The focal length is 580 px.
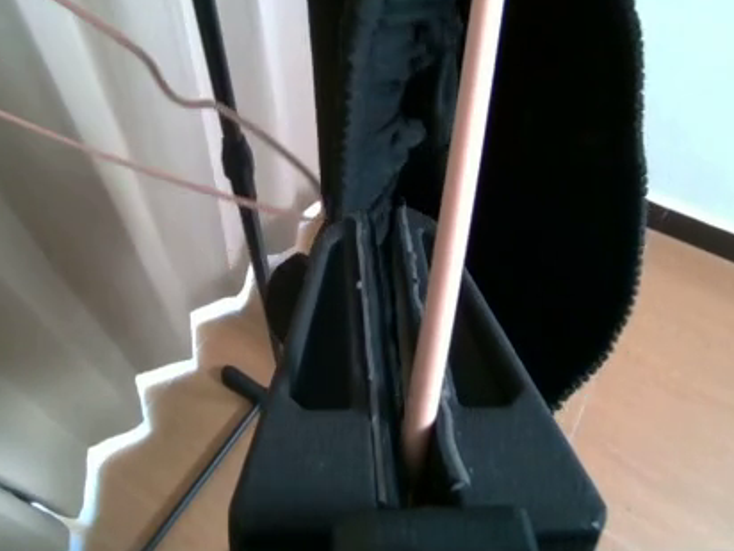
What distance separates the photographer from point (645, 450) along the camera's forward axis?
1262 mm

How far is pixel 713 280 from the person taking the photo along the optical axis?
1.524 metres

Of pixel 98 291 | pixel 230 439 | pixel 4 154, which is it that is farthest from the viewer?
pixel 230 439

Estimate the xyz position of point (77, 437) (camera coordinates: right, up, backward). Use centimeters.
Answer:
(-51.4, -28.7, -100.3)

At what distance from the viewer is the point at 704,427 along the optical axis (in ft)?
4.223

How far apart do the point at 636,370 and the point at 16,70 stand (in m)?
1.349

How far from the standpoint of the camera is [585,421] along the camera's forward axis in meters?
1.304

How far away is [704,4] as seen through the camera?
1.210 m

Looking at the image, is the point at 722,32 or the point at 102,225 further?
the point at 722,32

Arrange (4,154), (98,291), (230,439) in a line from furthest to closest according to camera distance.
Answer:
(230,439) → (98,291) → (4,154)

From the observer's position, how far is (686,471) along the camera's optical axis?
1.231 m

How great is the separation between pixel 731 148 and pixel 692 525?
0.837m

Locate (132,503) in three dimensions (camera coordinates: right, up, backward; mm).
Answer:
(-473, -459, -1150)

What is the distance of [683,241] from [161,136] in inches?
55.56

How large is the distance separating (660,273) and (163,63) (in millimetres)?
1344

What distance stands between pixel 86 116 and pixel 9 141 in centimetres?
9.9

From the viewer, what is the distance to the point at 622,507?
119.3cm

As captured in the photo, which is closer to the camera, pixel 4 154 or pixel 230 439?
pixel 4 154

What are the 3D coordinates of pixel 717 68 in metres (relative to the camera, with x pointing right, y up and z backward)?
(0.763, 0.453, -1.278)

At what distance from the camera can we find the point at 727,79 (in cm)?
127.9

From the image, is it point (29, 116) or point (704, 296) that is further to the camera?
point (704, 296)

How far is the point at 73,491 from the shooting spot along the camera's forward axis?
1.077 m

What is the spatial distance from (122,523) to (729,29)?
1594mm
